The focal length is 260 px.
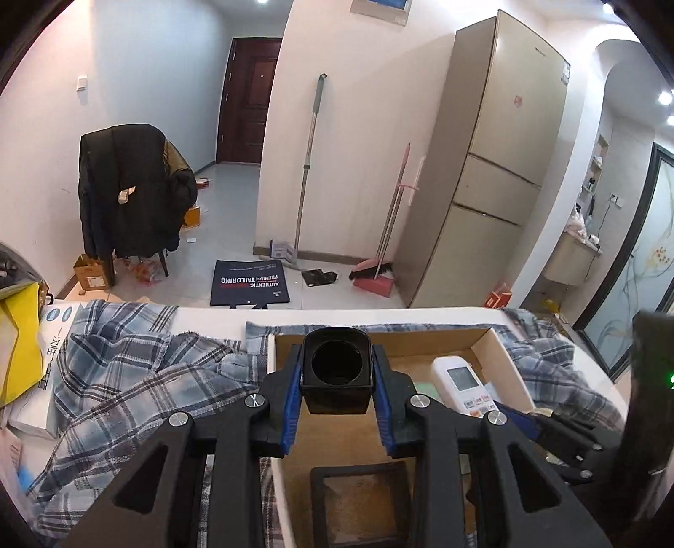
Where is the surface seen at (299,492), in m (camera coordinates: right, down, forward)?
(-0.026, 0.146, 0.137)

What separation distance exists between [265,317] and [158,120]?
2634 millimetres

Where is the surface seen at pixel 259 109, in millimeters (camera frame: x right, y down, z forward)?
(-1143, -2594, 3075)

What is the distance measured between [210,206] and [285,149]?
4.151ft

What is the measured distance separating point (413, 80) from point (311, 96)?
22.81 inches

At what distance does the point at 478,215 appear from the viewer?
108.4 cm

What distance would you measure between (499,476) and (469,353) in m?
0.260

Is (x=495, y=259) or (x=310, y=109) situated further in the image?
(x=495, y=259)

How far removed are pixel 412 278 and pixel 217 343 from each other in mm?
1336

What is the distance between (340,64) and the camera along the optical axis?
1.006m

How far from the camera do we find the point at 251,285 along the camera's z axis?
141.0 cm

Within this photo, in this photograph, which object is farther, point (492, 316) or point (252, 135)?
point (252, 135)

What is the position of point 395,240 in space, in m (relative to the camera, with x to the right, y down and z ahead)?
(0.387, -0.293, 1.659)

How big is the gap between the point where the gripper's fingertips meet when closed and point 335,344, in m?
0.020

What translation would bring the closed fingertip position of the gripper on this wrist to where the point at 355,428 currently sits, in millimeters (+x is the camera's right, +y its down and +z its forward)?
(15, 82, 55)

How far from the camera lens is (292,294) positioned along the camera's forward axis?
142.8cm

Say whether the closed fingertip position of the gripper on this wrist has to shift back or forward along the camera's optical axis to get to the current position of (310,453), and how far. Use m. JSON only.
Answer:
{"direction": "forward", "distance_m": 0.033}

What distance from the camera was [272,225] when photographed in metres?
1.560

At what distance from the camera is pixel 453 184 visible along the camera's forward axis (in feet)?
3.431

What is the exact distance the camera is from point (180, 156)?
3.115 ft

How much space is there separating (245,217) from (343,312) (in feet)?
6.664

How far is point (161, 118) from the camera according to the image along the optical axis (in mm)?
1677

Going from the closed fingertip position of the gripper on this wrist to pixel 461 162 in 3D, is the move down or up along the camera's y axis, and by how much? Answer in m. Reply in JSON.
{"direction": "up", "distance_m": 0.588}

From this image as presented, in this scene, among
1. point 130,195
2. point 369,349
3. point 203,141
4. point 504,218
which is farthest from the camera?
point 203,141

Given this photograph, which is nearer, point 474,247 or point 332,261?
point 474,247

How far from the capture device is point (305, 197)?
1.460m

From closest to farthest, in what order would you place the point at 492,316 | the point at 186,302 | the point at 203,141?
1. the point at 492,316
2. the point at 186,302
3. the point at 203,141
